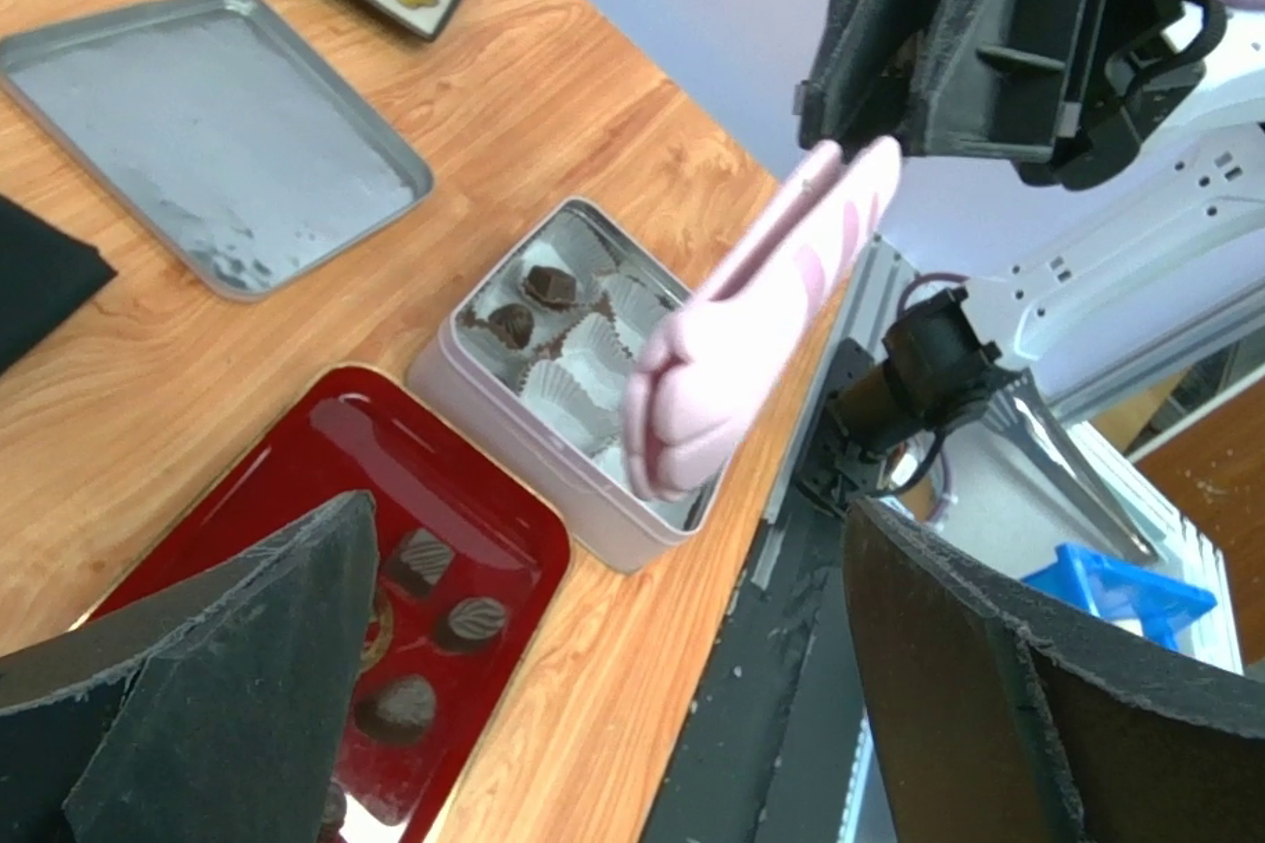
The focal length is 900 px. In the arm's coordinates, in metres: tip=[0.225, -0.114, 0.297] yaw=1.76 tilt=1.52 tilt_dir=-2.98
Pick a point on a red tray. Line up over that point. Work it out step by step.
Red tray: at (361, 441)
Spot straight below the gripper: (607, 521)
Offset right in the picture: about 0.024 m (measured parallel to the ground, though from here the point appears left of the landing spot)
Offset up in the picture: about 0.192 m
Picture right, in the arm's axes = (cos(yaw), sin(yaw)) = (cos(1.76), sin(1.76)) = (-0.188, 0.982)
Picture up, in the arm's axes = (-sin(yaw), cos(yaw)) = (-0.982, -0.188)
Move = offset right * picture right + offset up * picture up = 0.024 * (-0.188, 0.982) + 0.192 * (-0.982, -0.188) = (-0.193, -0.013) m
Target = tip + move = (0.225, -0.114) + (-0.193, -0.013) = (0.032, -0.127) m
Length of the move = sqrt((-0.193)^2 + (-0.013)^2) = 0.193 m
Already lined up (within 0.02 m)? 0.193 >= 0.02, so no
